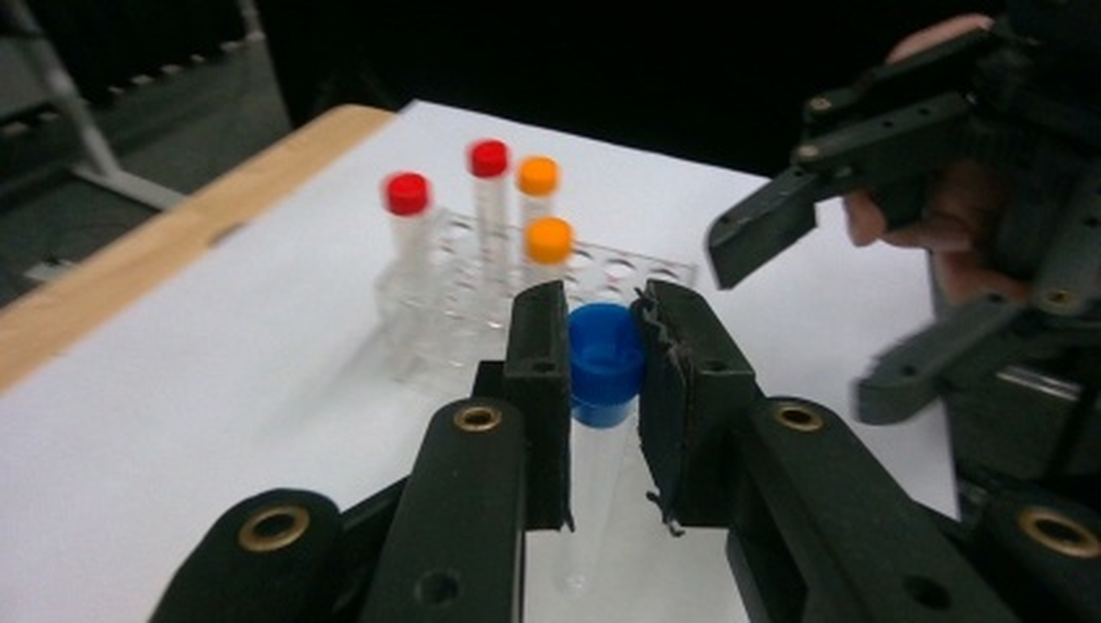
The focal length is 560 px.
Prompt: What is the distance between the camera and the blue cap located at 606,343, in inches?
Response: 3.8 inches

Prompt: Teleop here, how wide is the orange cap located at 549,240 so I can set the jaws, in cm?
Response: 2.0 centimetres

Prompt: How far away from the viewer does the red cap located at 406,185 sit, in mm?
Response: 251 millimetres

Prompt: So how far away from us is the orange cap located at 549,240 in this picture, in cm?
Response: 23.6 centimetres

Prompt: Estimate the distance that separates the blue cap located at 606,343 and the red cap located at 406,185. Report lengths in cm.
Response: 18.2 centimetres

